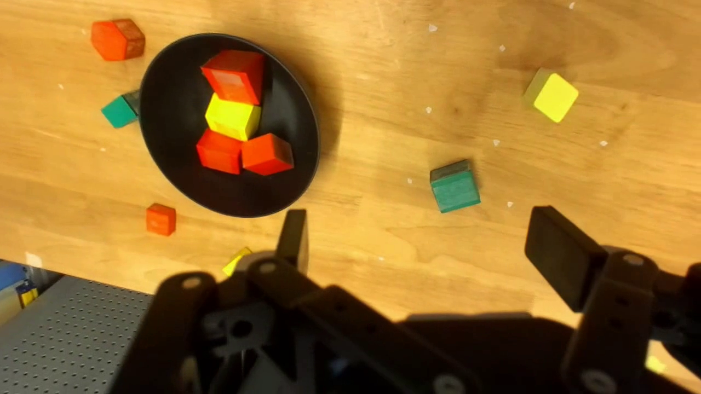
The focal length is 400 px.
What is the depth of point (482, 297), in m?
0.468
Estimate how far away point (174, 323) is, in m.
0.088
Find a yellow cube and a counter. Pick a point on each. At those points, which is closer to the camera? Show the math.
Yellow cube: at (554, 97), depth ≈ 32.6 cm
Counter: at (372, 235), depth ≈ 46.0 cm
Compare the depths: 32.6 < 46.0
Closer: yellow cube
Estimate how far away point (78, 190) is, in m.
0.520
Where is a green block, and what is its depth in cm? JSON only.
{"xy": [119, 111], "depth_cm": 41.4}
